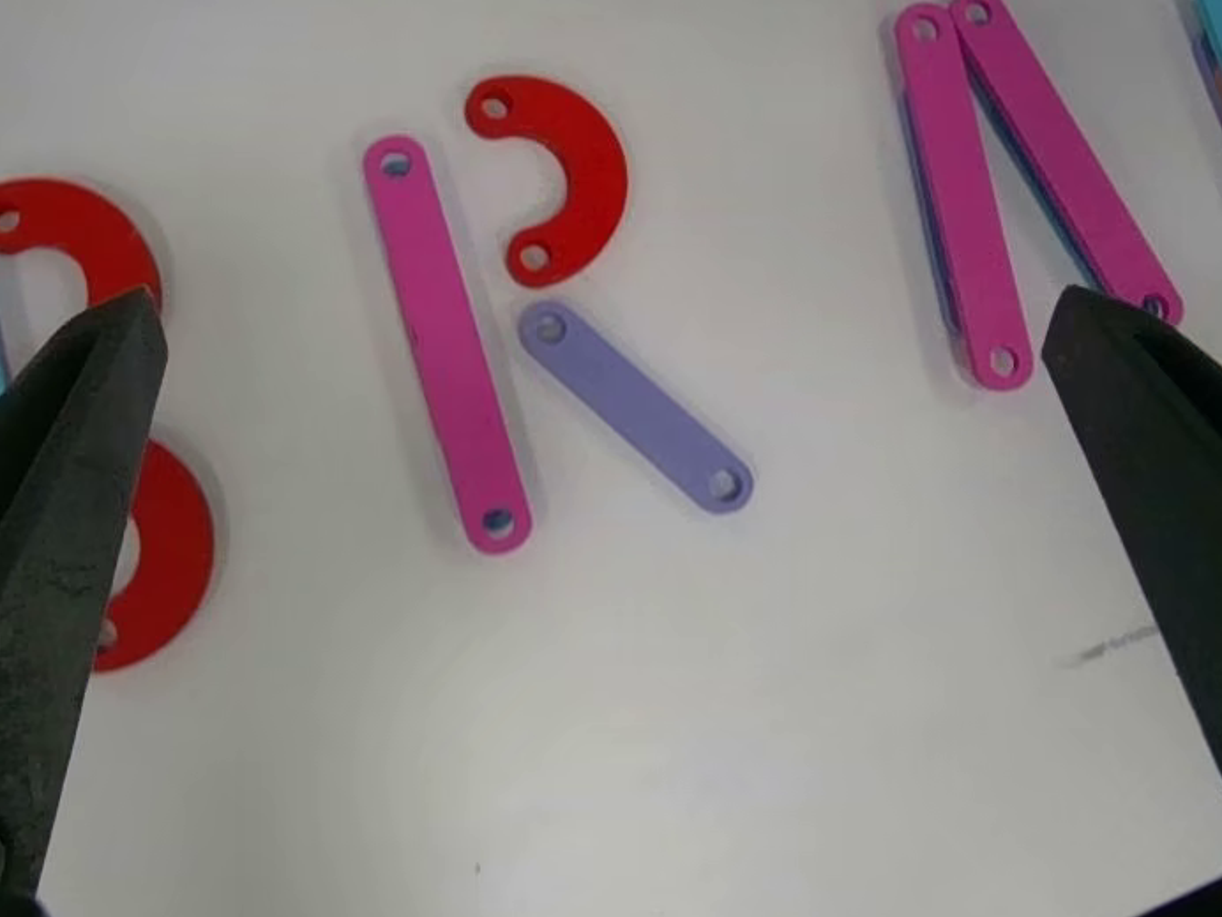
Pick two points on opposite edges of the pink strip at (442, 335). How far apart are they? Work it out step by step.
Physical size ≈ 13.1 cm
Opposite edges: (385, 139), (506, 551)
Size in the image = √((506 - 385)² + (551 - 139)²) = 429 px
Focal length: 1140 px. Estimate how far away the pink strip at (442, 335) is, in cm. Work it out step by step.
Distance from the camera = focal length × physical size / size in the image = 1140 × 13.1 / 429 = 34.8 cm
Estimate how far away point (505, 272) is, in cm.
35.8
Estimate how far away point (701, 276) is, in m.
0.363
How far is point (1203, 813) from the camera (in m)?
0.343
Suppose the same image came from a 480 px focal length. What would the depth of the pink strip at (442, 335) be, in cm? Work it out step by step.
Distance from the camera = focal length × physical size / size in the image = 480 × 13.1 / 429 = 14.7 cm
